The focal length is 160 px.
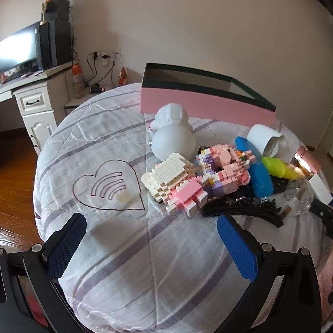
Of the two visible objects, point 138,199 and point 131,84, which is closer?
point 138,199

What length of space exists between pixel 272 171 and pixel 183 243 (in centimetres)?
13.2

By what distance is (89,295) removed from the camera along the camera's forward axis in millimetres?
72

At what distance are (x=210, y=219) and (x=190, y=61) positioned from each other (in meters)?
1.372

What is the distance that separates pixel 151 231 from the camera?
11.2cm

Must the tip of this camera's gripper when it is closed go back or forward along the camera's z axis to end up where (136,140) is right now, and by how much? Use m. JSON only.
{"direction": "forward", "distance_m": 0.061}

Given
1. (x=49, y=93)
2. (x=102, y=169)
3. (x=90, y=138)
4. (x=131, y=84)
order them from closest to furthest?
(x=102, y=169)
(x=90, y=138)
(x=131, y=84)
(x=49, y=93)

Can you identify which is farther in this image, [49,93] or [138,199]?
[49,93]

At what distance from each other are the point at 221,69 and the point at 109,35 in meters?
1.003

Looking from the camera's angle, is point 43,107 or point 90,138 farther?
point 43,107

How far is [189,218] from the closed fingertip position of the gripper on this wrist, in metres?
0.034

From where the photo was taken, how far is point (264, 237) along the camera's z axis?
11.5 centimetres

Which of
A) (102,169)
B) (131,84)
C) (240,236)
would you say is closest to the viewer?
(240,236)

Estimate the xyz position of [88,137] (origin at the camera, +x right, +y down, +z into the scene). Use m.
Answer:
(-0.099, -0.037, 0.182)

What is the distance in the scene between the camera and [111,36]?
0.868 m

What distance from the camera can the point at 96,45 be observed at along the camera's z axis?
89.9 cm

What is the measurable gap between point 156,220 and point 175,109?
11.6 cm

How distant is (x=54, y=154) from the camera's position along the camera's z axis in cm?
15.5

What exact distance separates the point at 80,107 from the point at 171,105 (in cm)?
19.8

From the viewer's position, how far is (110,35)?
2.841 ft

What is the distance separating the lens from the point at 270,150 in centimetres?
20.2

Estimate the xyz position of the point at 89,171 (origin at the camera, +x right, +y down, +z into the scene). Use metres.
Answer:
(-0.076, 0.005, 0.144)

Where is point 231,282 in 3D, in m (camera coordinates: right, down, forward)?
(0.051, 0.084, 0.086)

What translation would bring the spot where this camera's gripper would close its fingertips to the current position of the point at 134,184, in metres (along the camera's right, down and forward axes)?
(-0.015, -0.020, 0.012)

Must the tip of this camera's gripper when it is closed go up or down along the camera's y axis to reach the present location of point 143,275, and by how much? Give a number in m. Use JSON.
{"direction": "down", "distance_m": 0.036}

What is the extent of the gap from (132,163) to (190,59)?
1.326 meters

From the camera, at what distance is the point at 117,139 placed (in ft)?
0.611
